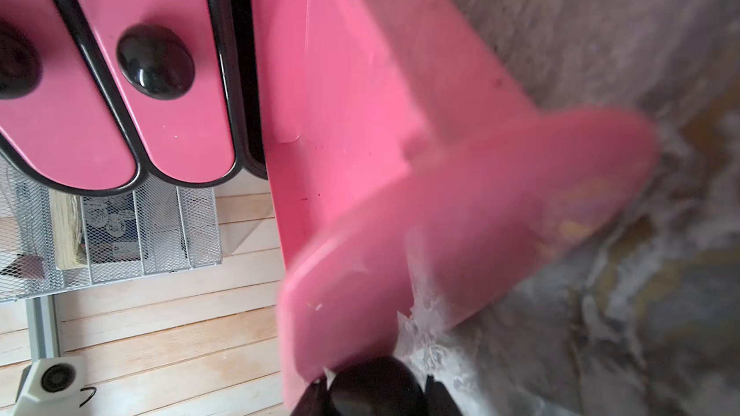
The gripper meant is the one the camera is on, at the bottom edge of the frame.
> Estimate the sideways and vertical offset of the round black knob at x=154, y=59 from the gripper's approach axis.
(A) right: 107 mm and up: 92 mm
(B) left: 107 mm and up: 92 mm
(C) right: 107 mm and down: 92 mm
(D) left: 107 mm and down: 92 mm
(B)
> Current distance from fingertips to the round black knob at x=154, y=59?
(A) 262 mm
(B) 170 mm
(B)
